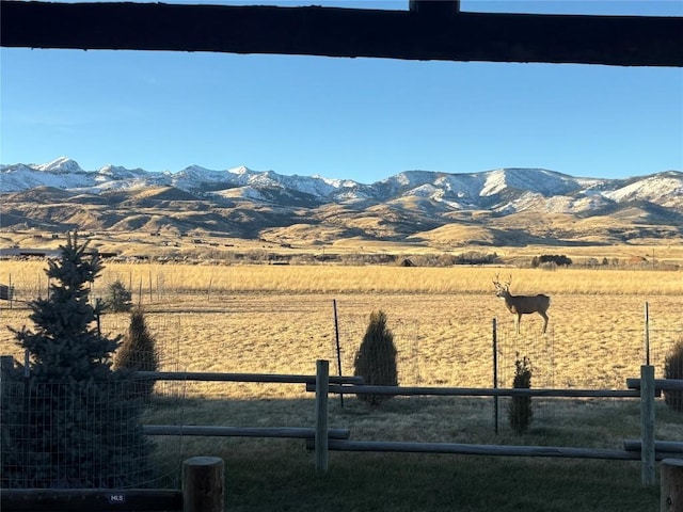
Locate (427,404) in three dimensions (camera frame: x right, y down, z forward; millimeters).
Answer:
(1452, 2515, 11055)

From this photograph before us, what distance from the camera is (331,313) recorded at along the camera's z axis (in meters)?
25.4

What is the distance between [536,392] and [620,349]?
33.5 feet

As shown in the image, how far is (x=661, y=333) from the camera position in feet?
62.1

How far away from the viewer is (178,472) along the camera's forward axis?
6.43 meters

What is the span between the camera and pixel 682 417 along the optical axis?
10055mm

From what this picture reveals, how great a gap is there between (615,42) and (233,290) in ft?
114

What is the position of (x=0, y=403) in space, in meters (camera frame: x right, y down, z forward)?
(-2.74, 1.19, 5.25)

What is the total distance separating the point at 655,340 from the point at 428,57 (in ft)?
52.0

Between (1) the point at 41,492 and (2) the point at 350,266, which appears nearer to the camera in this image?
(1) the point at 41,492

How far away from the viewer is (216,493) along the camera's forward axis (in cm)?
291

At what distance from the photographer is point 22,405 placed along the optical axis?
518cm

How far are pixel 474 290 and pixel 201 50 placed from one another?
36.4 metres

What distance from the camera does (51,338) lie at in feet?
17.8

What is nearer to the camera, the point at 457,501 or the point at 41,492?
the point at 41,492

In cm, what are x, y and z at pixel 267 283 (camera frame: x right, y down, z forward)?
(-491, 180, 4328)

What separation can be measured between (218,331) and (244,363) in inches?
210

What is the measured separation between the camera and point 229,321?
72.2ft

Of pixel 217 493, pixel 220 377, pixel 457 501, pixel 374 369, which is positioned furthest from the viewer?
pixel 374 369

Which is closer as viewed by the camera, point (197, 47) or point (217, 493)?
point (217, 493)

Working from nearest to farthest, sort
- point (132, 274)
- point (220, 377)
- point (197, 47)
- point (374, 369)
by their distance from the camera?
point (197, 47), point (220, 377), point (374, 369), point (132, 274)

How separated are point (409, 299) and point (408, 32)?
29286mm

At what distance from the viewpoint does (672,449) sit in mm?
6703
